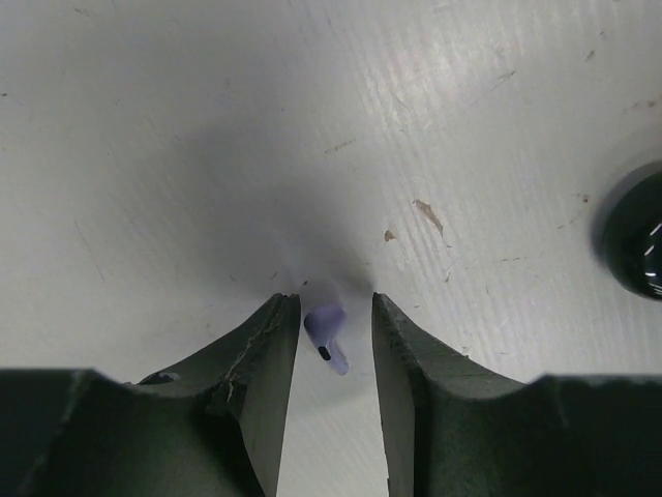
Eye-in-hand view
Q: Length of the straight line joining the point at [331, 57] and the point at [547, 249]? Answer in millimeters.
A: 104mm
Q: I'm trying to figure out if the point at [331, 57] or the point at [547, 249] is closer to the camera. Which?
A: The point at [331, 57]
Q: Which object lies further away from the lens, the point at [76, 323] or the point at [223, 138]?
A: The point at [76, 323]
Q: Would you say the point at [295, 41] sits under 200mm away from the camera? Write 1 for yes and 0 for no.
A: 1
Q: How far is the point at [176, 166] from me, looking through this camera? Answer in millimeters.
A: 134mm
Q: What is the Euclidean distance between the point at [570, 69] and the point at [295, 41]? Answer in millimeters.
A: 88mm
